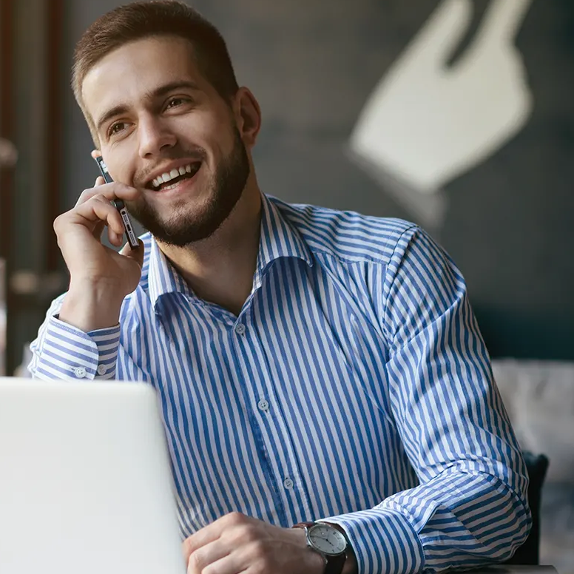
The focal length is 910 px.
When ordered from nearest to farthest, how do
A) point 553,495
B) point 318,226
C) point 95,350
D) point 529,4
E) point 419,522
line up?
point 419,522 < point 95,350 < point 318,226 < point 553,495 < point 529,4

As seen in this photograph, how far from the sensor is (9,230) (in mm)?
3179

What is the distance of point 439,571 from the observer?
1.18m

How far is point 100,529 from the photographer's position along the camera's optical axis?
866mm

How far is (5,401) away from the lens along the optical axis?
857 mm

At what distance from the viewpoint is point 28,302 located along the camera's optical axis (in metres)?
3.49

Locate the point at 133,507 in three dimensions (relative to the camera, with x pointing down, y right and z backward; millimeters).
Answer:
(206, -143, -854)

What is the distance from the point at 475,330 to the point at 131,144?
698mm

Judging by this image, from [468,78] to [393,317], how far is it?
2341 millimetres

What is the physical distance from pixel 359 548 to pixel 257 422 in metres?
0.44

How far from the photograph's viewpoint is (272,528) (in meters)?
1.11

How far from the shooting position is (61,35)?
367cm

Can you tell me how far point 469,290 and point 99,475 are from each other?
3.03m

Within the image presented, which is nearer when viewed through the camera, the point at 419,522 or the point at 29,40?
the point at 419,522

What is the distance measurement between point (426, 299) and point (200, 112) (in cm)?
55

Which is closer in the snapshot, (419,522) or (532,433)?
(419,522)

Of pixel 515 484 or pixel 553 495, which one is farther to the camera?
pixel 553 495

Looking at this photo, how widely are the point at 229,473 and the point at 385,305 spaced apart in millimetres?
388

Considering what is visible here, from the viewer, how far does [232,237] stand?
5.57ft

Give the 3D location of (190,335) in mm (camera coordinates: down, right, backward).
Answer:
(85, -169, -1593)

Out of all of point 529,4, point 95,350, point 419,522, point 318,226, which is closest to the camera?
point 419,522

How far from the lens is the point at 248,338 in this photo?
5.20 ft

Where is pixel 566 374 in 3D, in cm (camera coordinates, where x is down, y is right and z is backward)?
(31, 98, -322)
